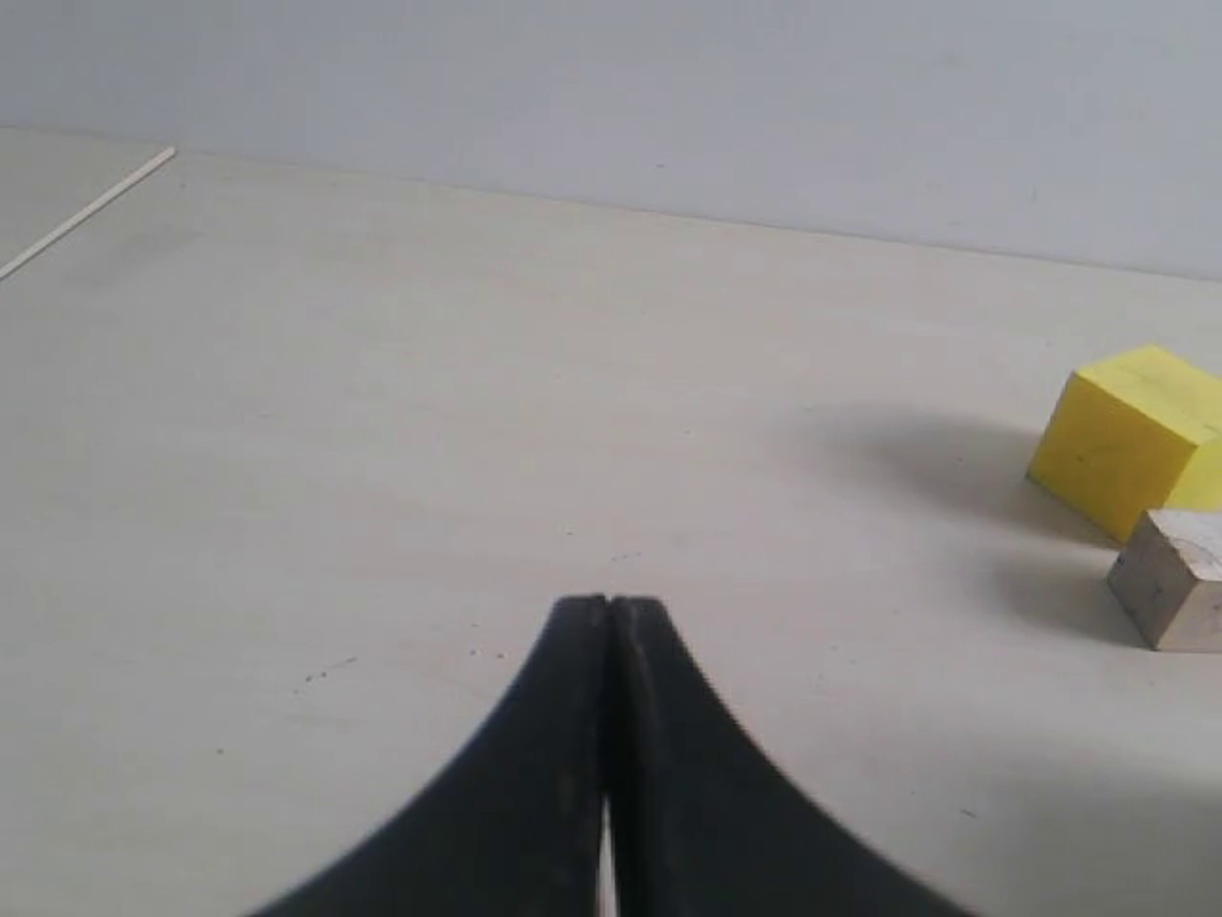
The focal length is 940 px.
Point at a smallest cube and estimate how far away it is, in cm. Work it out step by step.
Pixel: (1175, 579)
Endpoints: (1164, 509), (1164, 650)
Size in pixels = 650 - 509 = 141 px
Real size ≈ 5.4 cm
Distance = focal length × real size / size in pixels = 940 × 5.4 / 141 = 36.0 cm
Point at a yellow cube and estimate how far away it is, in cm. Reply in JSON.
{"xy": [1131, 446], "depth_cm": 39.8}
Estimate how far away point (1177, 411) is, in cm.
39.4
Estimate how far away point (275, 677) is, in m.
0.321
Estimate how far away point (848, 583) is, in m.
0.380
